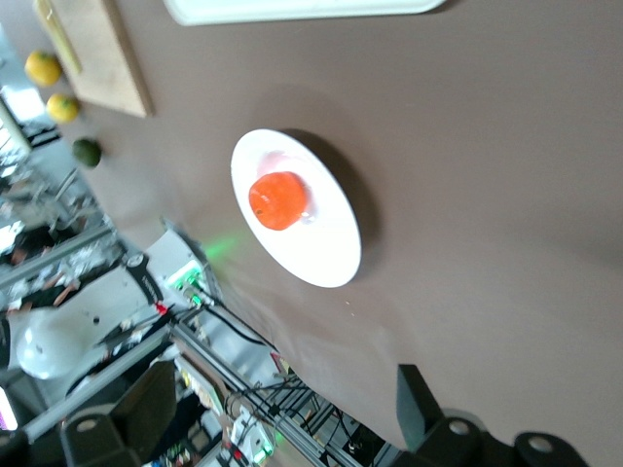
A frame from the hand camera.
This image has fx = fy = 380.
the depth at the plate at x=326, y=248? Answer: About 47.4 cm
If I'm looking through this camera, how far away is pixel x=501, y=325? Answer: About 36.1 cm
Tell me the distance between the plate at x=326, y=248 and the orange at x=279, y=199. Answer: About 9.0 cm
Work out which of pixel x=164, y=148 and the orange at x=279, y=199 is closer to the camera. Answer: The orange at x=279, y=199
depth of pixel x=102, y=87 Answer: About 73.4 cm
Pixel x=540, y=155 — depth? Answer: About 26.0 cm
